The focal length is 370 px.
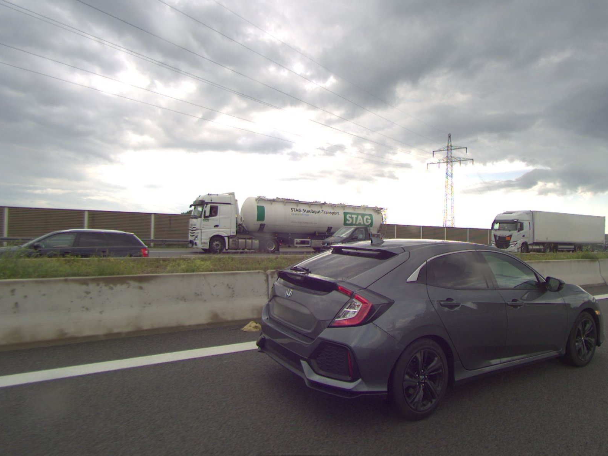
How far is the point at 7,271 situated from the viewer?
209 inches

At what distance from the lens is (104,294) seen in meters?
5.20

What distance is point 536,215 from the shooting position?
3514 cm

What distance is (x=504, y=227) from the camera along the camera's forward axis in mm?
34641

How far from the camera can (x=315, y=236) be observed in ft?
92.5

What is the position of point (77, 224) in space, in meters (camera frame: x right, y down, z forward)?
(-17.84, -0.28, 29.52)

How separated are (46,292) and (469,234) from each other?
59.4 metres

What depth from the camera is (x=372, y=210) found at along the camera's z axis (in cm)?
3119

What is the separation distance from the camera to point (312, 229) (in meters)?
28.6

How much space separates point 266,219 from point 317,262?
77.5 ft

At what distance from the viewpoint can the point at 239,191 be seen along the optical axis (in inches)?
995

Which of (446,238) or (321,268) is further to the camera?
(446,238)

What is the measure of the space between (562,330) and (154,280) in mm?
6292

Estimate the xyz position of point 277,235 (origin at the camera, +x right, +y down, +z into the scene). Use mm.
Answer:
(-1828, 520, 26718)

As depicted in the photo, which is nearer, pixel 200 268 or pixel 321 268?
pixel 200 268

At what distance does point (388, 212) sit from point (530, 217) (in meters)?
14.2

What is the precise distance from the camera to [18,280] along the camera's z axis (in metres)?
4.72

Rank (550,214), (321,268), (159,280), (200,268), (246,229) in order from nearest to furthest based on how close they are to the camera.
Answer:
(159,280), (200,268), (321,268), (246,229), (550,214)

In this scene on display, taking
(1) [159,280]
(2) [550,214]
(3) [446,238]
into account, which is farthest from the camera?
(3) [446,238]

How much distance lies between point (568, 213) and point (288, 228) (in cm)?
2998

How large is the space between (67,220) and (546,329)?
1268 inches

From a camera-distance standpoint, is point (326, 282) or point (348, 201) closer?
point (326, 282)

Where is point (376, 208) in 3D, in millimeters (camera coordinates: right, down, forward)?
(6069, -1575, 31464)
